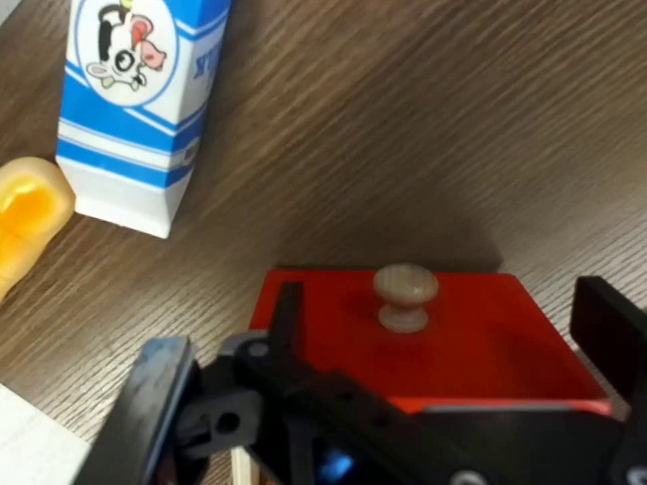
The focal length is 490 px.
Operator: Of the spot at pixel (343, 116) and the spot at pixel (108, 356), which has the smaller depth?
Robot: The spot at pixel (343, 116).
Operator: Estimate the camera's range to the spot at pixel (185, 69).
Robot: Roughly 17 cm.
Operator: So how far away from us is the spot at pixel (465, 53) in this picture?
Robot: Roughly 20 cm.
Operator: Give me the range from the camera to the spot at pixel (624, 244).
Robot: Roughly 22 cm.
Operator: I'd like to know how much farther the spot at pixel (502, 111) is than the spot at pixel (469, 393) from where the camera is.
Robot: Roughly 6 cm.
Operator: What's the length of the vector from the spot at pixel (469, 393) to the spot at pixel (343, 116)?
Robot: Roughly 12 cm.
